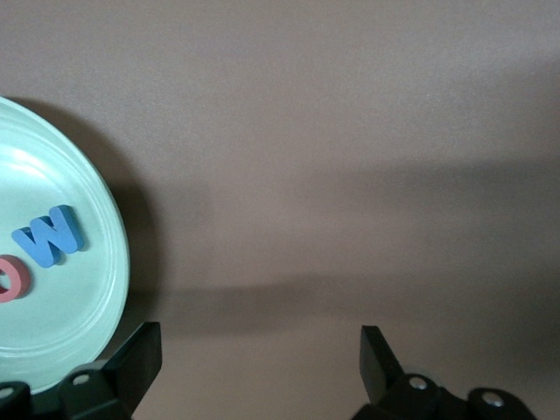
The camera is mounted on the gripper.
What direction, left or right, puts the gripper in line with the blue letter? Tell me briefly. My answer: left.
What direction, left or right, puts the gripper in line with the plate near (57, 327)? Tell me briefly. My answer: left.
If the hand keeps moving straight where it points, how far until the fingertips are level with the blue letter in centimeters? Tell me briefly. About 5.6cm.
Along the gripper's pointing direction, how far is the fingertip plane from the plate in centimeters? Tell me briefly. 6.8cm or so.
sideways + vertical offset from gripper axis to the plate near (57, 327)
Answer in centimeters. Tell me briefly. It's 14.7cm left and 2.3cm down.
